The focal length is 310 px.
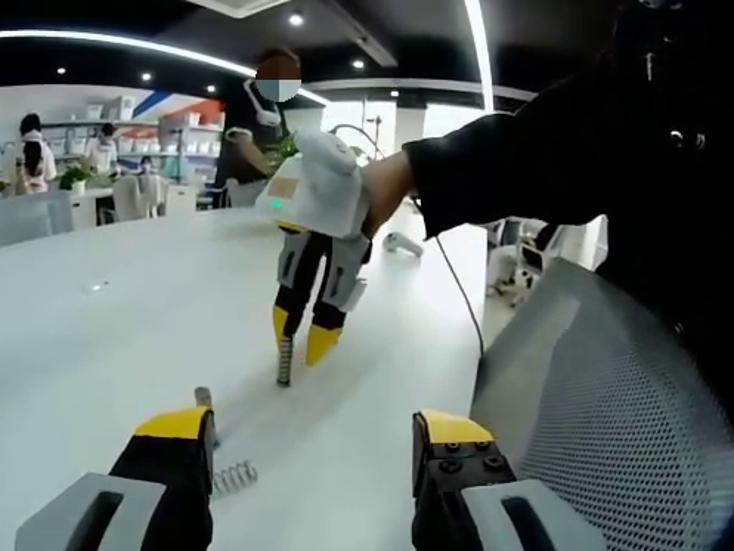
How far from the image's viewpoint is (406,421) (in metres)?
0.27

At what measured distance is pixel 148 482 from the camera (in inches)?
2.06

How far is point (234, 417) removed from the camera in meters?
0.23

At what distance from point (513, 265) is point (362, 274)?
3160 mm

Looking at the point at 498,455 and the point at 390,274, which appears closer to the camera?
the point at 498,455

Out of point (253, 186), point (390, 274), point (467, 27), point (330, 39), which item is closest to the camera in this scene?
point (390, 274)

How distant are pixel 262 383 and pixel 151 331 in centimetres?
17.6

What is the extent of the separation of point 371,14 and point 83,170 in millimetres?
3642

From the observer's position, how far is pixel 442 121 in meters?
4.67

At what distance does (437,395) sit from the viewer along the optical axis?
311 millimetres

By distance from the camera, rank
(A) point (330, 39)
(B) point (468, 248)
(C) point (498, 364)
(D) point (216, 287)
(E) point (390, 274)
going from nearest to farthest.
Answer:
(C) point (498, 364)
(D) point (216, 287)
(E) point (390, 274)
(B) point (468, 248)
(A) point (330, 39)

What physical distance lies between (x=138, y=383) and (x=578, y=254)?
440.5 cm

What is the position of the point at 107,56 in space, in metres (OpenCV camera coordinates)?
(-3.407, -3.049, 2.344)

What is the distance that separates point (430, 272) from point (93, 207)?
9.962ft

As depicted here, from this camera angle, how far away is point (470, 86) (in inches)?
158.01

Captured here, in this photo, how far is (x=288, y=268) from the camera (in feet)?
0.95

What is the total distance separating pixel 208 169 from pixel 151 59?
2073 mm

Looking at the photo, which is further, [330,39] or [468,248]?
[330,39]

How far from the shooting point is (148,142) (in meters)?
3.38

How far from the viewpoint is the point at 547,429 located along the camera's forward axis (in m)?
0.20

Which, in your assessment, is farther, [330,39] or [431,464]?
[330,39]

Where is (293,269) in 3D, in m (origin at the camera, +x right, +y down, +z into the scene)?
(-0.068, -0.005, 0.285)

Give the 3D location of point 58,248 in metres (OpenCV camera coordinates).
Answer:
(-0.822, -0.069, 0.535)
